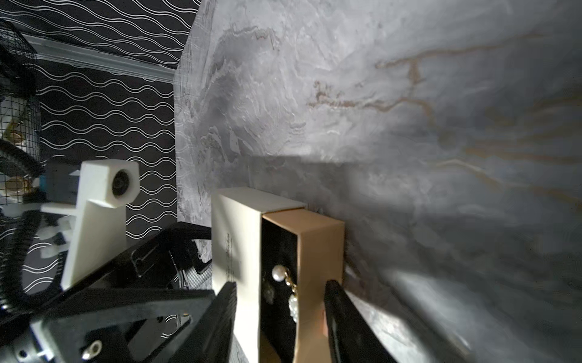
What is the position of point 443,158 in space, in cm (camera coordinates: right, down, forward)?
(5.7, -0.6, 7.2)

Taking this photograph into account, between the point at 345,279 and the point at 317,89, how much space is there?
0.101m

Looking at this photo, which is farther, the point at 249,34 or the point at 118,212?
the point at 249,34

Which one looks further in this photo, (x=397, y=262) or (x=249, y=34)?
(x=249, y=34)

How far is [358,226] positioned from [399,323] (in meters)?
0.040

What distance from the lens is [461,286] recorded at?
2.69 inches

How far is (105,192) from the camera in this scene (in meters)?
0.146

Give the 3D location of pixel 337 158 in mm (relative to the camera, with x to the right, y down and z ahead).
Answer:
(30, -10, 110)

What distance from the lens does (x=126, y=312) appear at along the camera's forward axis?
0.119 metres

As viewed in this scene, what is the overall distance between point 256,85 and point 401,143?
5.41 inches

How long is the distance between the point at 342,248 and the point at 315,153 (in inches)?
2.07

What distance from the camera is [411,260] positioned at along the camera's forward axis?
0.081 m

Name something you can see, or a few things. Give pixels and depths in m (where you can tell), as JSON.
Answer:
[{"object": "earrings", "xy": [279, 272]}, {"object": "jewelry box", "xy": [239, 251], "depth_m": 0.139}]

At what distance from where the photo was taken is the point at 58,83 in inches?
20.26

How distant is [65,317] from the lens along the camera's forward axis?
113 mm

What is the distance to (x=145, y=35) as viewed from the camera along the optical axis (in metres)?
0.473

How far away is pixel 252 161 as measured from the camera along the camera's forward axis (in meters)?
0.191
